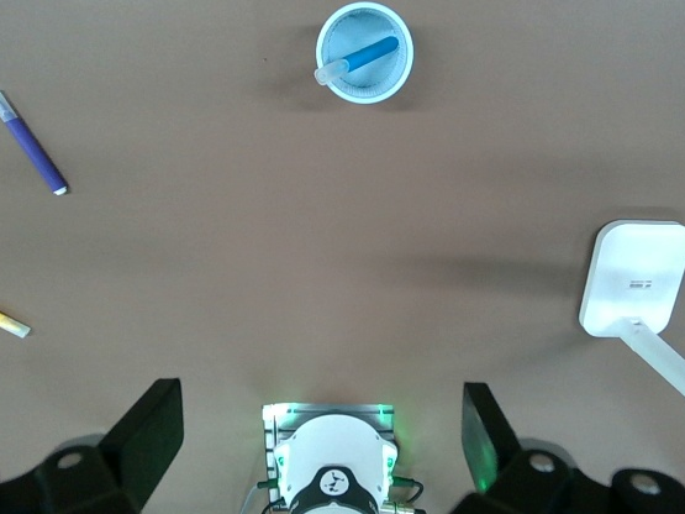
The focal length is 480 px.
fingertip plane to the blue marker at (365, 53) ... 0.34 metres
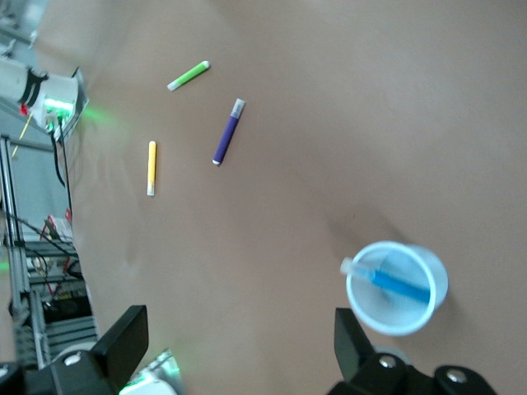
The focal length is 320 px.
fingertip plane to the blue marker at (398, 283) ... 0.18 metres
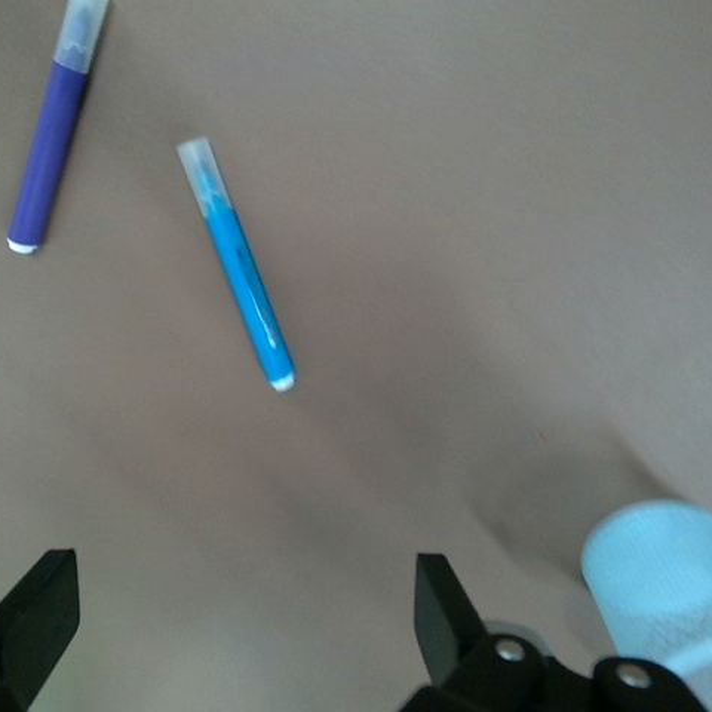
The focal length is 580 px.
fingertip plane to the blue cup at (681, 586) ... 0.09 metres
